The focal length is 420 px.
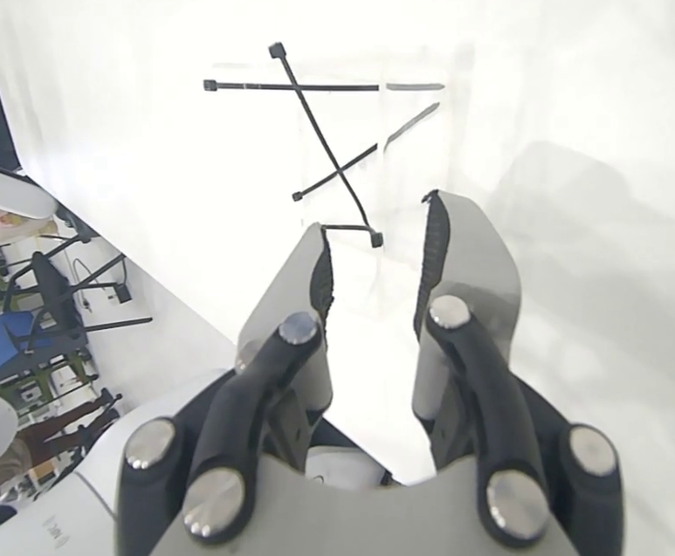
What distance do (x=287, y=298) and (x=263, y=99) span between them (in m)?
0.16

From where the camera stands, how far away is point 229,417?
0.239 feet

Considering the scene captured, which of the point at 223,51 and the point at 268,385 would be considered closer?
the point at 268,385

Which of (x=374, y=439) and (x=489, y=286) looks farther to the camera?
(x=374, y=439)

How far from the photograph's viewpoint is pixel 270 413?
0.246 ft

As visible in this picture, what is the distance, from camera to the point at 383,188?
0.17 metres

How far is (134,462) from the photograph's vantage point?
0.07 metres

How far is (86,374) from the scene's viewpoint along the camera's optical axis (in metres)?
5.43

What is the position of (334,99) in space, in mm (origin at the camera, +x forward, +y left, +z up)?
(176, -1, 84)

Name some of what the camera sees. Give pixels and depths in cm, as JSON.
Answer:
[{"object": "white worktop", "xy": [644, 10], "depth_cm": 9.0}]

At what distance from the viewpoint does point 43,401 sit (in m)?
5.04

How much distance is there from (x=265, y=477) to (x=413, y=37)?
148mm

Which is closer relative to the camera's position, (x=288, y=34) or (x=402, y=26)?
(x=402, y=26)

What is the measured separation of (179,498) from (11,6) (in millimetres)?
594

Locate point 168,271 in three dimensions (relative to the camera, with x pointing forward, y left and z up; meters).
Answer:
(0.388, 0.152, 0.010)

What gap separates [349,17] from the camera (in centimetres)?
15.4

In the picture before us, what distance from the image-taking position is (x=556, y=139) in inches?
4.61

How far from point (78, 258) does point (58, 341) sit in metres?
0.94
